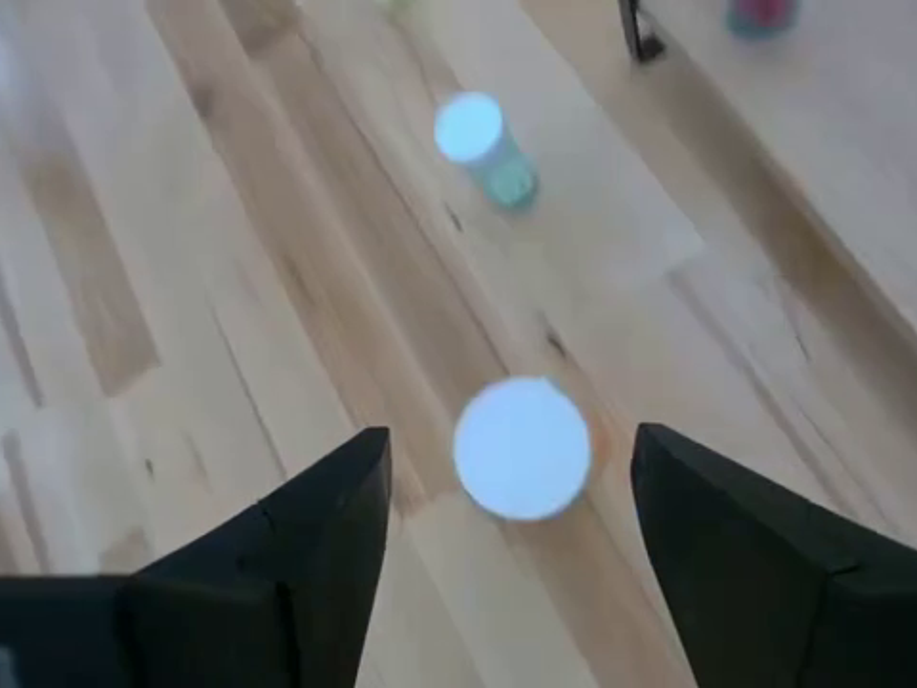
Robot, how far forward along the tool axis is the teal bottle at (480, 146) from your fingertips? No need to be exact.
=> 14 cm.
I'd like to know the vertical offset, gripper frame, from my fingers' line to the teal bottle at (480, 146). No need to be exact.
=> Up 5 cm.
